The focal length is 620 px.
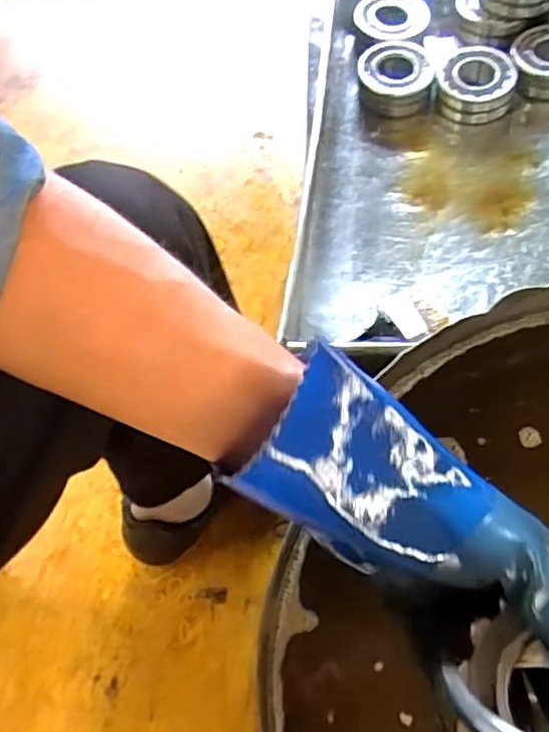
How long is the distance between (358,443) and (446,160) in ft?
2.500

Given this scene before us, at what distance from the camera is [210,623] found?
77.6 cm

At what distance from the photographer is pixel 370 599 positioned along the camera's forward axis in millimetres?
709

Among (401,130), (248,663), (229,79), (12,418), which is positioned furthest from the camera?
(229,79)

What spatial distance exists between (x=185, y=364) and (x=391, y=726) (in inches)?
21.77

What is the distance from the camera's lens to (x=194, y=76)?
5.106ft

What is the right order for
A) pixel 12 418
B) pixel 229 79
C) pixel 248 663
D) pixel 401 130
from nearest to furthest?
pixel 12 418 < pixel 248 663 < pixel 401 130 < pixel 229 79

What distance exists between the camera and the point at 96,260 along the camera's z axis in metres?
0.286

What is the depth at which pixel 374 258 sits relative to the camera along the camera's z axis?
831mm

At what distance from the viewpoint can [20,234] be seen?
276 mm

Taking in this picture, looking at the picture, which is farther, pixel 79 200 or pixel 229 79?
pixel 229 79

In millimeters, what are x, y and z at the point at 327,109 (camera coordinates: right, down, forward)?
(87, -415, 992)

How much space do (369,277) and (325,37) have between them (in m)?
0.773

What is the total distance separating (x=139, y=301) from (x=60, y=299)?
0.034m

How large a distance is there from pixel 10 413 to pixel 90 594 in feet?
1.620

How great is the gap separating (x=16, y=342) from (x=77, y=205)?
69mm

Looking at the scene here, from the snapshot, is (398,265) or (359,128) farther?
(359,128)

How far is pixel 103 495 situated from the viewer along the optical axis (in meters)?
0.868

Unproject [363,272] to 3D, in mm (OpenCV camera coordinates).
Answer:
(120, -125, 819)

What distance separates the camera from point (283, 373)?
300 mm

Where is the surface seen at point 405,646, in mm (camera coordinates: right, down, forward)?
(146, 309, 675)

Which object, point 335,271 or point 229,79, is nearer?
point 335,271

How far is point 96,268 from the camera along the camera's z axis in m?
0.285
